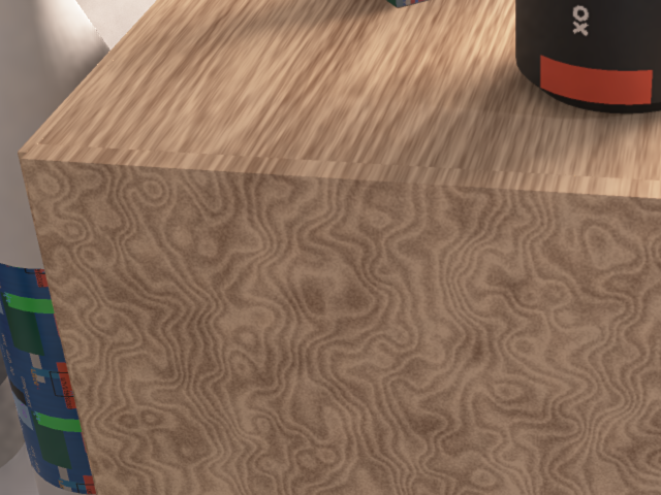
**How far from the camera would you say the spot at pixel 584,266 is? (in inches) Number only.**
14.0

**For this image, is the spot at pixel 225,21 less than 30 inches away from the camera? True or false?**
true

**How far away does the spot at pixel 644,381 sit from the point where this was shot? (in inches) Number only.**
14.6

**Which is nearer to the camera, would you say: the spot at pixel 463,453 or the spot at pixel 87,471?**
spot at pixel 463,453

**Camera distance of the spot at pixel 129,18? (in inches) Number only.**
44.3

